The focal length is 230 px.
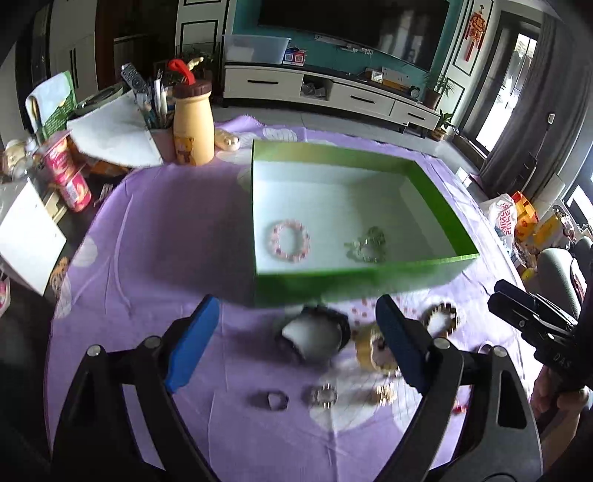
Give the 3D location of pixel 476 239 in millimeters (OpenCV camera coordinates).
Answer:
(376, 10, 365)

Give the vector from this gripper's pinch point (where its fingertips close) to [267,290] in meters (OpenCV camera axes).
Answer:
(-0.024, 0.012, 0.056)

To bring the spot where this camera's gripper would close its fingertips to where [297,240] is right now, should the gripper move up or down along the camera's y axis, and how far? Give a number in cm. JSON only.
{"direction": "up", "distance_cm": 2.8}

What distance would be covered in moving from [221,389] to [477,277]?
41.2cm

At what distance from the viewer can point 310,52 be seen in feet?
4.948

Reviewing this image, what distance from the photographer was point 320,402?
0.167 m

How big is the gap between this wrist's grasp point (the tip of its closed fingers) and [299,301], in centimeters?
9.1

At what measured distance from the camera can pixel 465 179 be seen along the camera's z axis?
1.667m

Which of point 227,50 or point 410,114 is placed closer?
point 227,50

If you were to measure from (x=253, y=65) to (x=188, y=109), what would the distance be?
4.958 feet

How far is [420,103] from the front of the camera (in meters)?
1.743

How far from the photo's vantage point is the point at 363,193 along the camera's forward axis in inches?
14.55

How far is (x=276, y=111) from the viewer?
1654 mm

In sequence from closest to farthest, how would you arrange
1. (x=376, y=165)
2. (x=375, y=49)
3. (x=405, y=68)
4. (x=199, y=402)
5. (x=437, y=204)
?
(x=199, y=402), (x=437, y=204), (x=376, y=165), (x=375, y=49), (x=405, y=68)

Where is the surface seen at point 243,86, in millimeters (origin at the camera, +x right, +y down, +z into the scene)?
(-409, -1144, 1454)

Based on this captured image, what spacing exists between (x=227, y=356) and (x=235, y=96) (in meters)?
1.842

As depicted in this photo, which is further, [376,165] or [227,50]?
[227,50]

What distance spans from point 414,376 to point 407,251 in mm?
268

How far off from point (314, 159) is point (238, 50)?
1.600m

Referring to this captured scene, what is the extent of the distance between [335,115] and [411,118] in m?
0.764

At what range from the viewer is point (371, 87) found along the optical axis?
154.1 centimetres

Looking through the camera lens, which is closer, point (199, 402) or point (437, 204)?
point (199, 402)

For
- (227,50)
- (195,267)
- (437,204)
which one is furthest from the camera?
(227,50)

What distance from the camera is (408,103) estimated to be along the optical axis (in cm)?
165.3

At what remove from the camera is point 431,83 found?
168.0 centimetres

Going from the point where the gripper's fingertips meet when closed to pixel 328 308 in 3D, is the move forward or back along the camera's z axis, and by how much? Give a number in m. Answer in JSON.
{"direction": "forward", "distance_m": 0.082}

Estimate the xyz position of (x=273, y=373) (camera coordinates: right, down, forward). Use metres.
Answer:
(-0.021, 0.127, 0.180)
